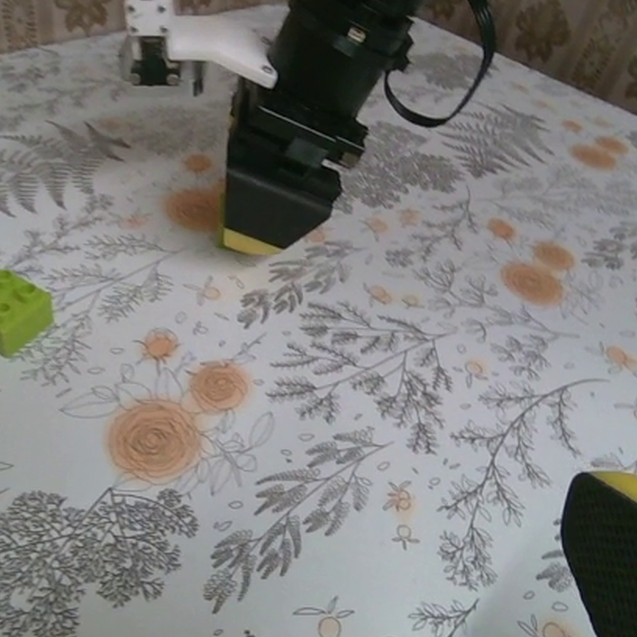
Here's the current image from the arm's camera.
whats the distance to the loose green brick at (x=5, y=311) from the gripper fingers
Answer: 22.6 cm
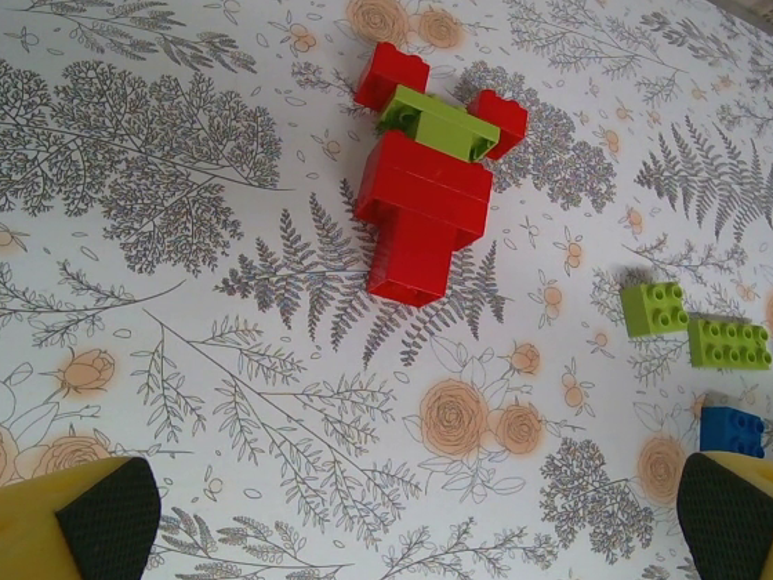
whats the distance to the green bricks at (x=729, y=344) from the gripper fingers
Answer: 34.2 cm
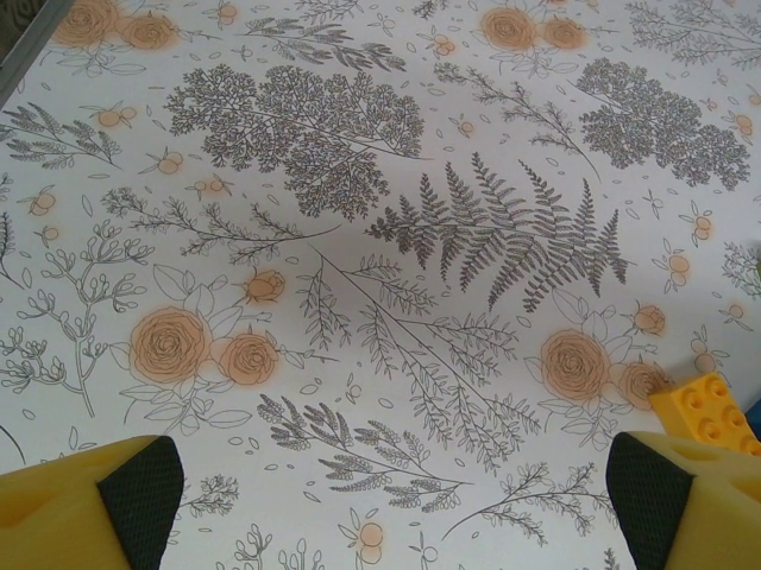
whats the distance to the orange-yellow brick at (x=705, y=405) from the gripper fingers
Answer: 21.8 cm
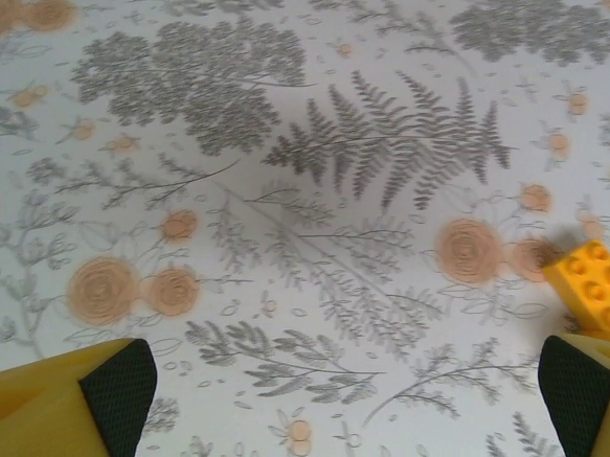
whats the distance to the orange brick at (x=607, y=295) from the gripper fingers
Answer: 19.2 cm
